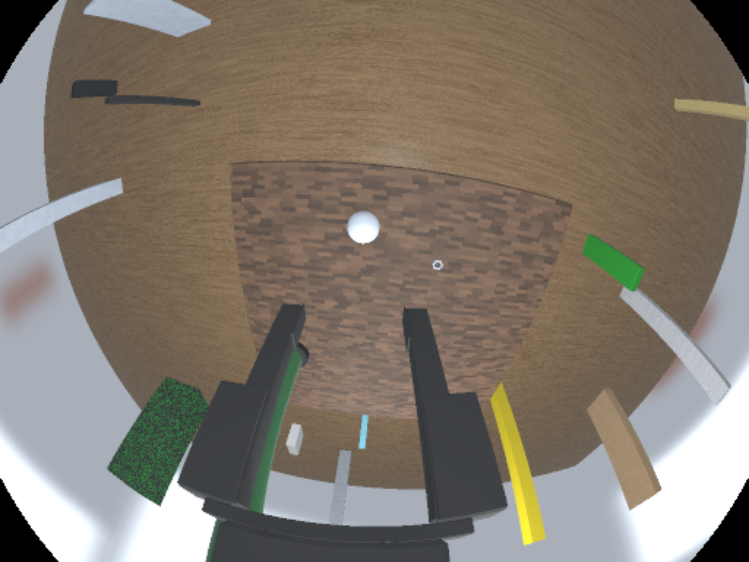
| point (498, 253) side relative to gripper (left/right) | right |
| the ball approach depth from the gripper tips | 296 millimetres |
| point (498, 253) depth estimate | 505 millimetres |
